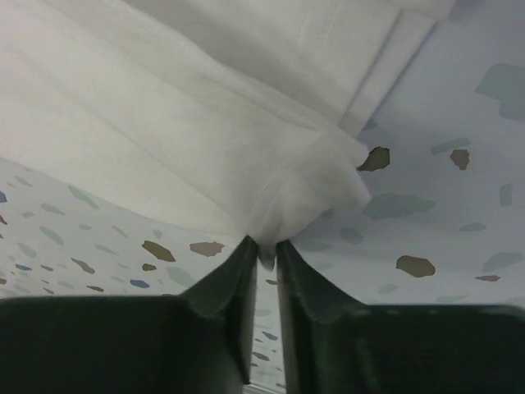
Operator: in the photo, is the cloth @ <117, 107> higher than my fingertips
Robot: yes
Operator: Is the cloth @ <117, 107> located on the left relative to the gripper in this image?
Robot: yes
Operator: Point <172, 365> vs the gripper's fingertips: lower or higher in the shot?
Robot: lower
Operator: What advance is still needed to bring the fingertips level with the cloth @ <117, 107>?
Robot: 15 mm
